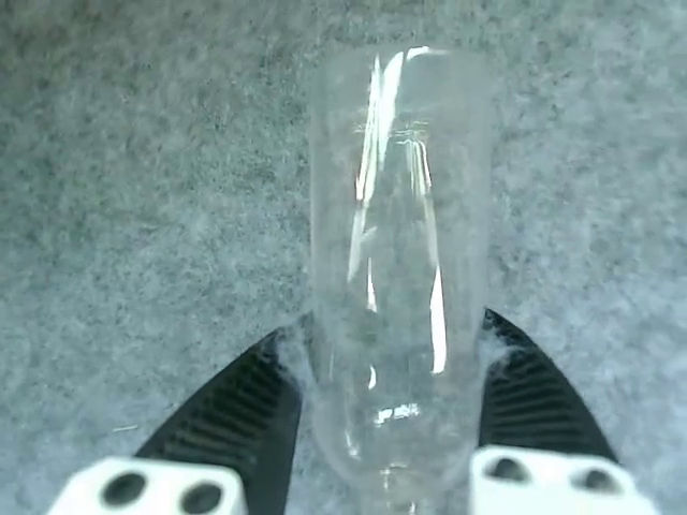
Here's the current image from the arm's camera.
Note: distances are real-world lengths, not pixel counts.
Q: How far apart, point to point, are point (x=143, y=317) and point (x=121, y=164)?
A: Roughly 45 mm.
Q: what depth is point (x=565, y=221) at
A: Roughly 129 mm.
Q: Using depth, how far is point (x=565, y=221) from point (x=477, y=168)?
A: Roughly 27 mm.
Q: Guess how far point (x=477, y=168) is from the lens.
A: Roughly 129 mm.
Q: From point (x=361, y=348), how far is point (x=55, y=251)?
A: Roughly 95 mm.
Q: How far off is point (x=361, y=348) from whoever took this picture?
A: Roughly 128 mm.
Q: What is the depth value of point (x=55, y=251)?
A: Roughly 145 mm.
